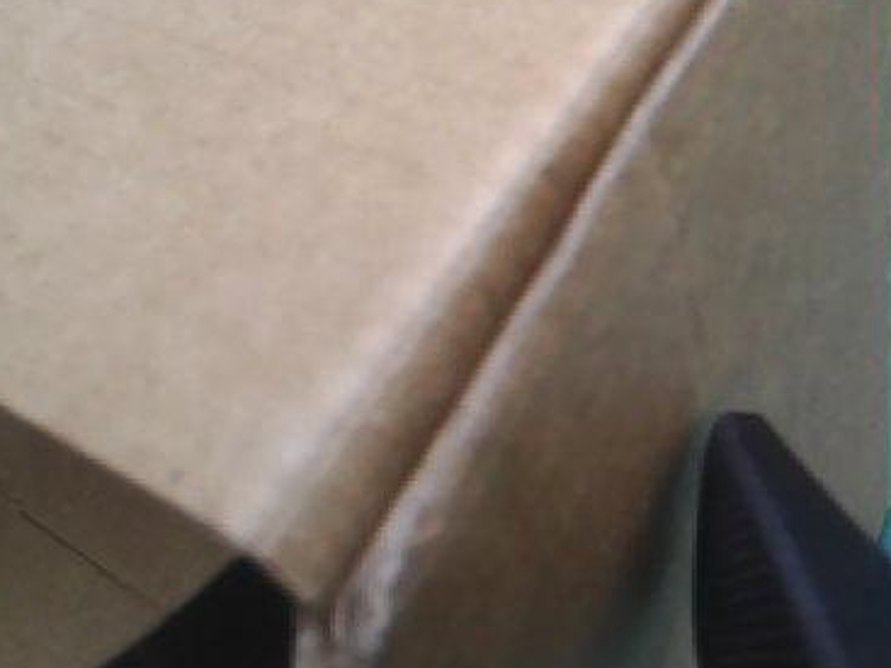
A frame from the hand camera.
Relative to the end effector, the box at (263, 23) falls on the left.
